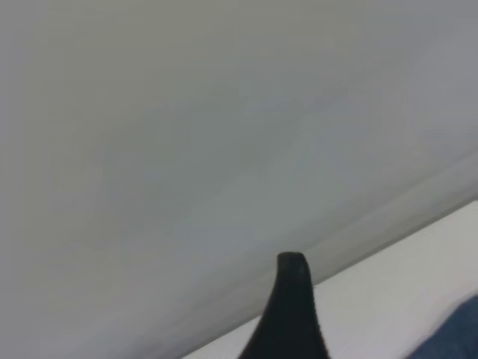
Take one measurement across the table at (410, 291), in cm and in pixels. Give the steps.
Real size: about 16.4 cm
Edge pixels: (387, 247), (432, 331)
Apparent size = sqrt((432 - 387)^2 + (331 - 247)^2) = 95 px
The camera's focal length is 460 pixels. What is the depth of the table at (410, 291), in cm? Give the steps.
Depth = focal length * real size / apparent size = 460 * 16.4 / 95 = 79.4 cm
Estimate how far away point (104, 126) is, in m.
0.559
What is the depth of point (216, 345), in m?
0.817
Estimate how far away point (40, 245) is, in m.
0.625
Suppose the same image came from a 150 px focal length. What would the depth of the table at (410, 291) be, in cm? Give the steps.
Depth = focal length * real size / apparent size = 150 * 16.4 / 95 = 25.9 cm
